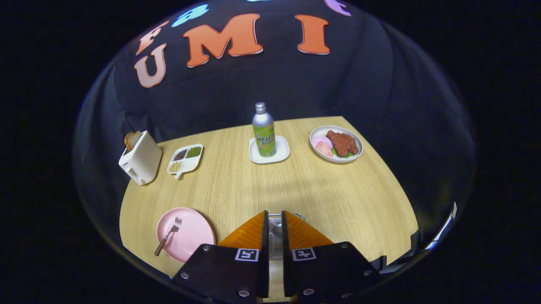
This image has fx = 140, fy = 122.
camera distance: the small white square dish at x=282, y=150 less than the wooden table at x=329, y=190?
No.
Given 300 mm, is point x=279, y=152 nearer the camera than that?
No.
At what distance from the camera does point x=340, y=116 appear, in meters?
0.669 m.
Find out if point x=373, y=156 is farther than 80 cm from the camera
No.
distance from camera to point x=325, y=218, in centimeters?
28.9 cm.
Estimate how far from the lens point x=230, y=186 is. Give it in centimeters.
38.5 cm.
